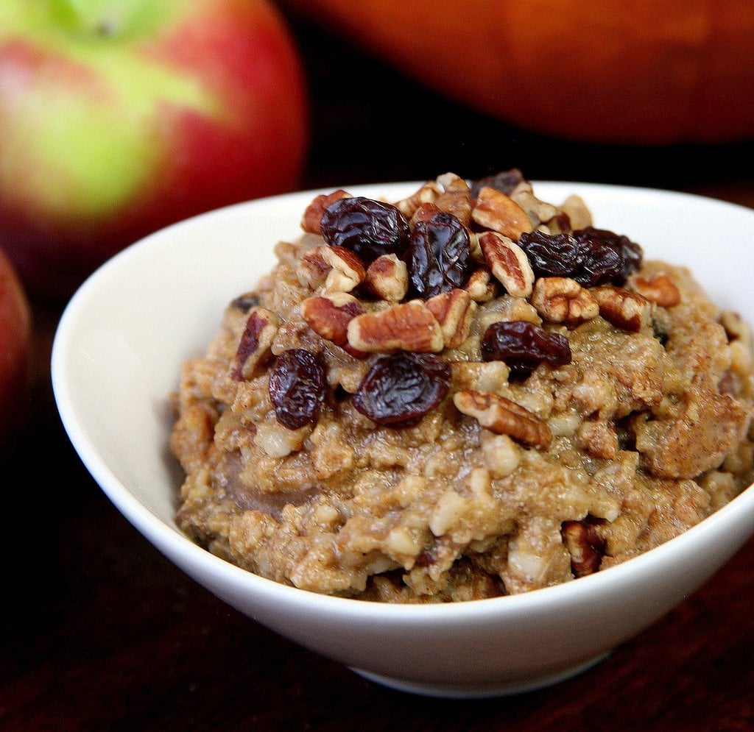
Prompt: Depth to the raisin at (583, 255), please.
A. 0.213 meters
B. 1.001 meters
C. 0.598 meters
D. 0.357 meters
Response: A

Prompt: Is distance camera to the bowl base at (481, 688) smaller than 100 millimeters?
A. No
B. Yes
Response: A

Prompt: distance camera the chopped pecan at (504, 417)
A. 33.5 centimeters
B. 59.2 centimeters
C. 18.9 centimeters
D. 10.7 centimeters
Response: C

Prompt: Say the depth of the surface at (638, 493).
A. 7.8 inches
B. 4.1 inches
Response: A

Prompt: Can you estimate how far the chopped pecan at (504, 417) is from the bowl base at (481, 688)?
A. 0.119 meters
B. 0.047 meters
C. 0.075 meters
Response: B

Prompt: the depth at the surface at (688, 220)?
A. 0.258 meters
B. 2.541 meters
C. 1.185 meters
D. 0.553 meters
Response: A

